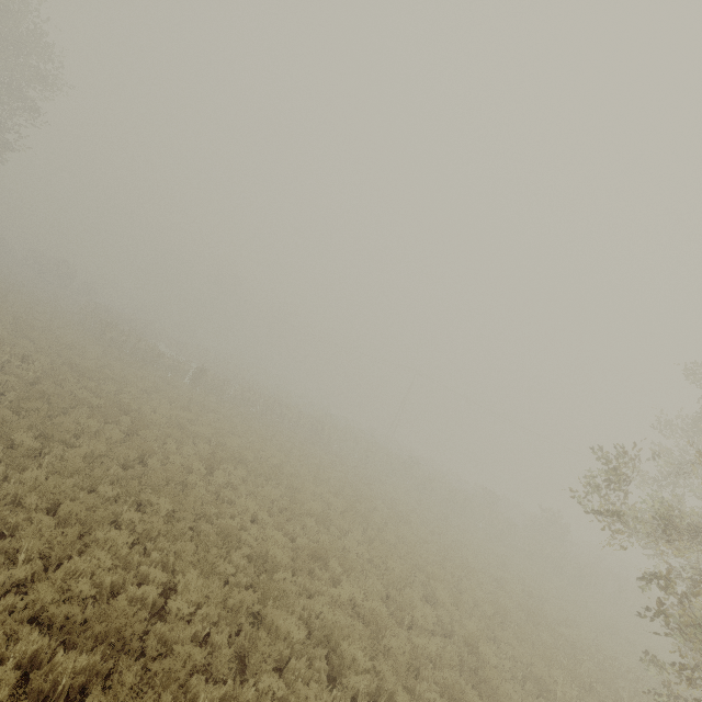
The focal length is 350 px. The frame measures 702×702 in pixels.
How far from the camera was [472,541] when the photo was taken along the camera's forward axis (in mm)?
20656

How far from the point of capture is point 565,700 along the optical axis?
9.02 m

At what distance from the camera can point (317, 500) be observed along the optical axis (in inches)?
538

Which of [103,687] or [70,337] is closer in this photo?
[103,687]

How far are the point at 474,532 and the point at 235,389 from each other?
65.7ft

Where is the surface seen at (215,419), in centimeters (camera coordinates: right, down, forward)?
(-749, 379, 1941)

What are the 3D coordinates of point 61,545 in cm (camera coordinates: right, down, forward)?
(-489, 329, 594)

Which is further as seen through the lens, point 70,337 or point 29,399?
point 70,337

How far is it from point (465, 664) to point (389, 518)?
7600 mm

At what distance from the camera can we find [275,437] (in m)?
22.5

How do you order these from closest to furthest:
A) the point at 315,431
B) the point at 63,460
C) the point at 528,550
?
the point at 63,460 < the point at 528,550 < the point at 315,431

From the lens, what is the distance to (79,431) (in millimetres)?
10719

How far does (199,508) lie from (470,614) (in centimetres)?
946

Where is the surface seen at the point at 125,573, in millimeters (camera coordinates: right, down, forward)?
(-4144, 4084, 6453)

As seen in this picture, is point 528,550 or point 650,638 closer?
point 650,638

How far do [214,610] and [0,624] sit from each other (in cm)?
303

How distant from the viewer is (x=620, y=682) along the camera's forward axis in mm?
11383

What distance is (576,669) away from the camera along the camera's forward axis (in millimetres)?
10820

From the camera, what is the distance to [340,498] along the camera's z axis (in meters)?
16.3

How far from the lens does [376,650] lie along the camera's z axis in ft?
25.3

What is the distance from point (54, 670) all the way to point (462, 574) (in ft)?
44.0

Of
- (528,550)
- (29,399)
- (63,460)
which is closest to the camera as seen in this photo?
(63,460)
